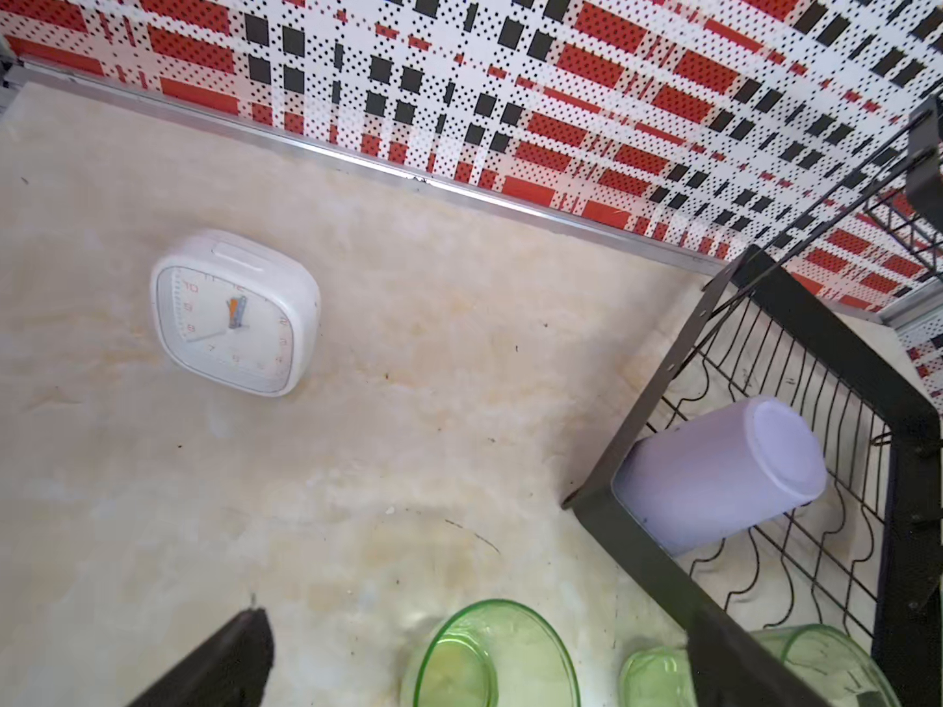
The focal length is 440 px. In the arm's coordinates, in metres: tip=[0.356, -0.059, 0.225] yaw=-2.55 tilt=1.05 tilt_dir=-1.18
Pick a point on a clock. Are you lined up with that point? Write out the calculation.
Clock: pixel (234, 310)
Where the gripper would land if lowered vertically: (356, 663)
Gap right in the picture ≈ -0.106 m
Gap up in the picture ≈ 0.171 m
Picture right, in the arm's axes = (cos(yaw), sin(yaw)) = (cos(-2.55), sin(-2.55)) = (-0.830, -0.558)
Picture up, in the arm's axes = (-sin(yaw), cos(yaw)) = (0.558, -0.830)
Move = gap right * picture right + gap up * picture up = -0.106 * (-0.830, -0.558) + 0.171 * (0.558, -0.830) = (0.183, -0.083) m
Goal = tip + move = (0.356, -0.059) + (0.183, -0.083) = (0.539, -0.142) m
Length of the move = sqrt(0.183^2 + (-0.083)^2) = 0.201 m
Lined up (within 0.02 m)? 0.201 >= 0.02, so no
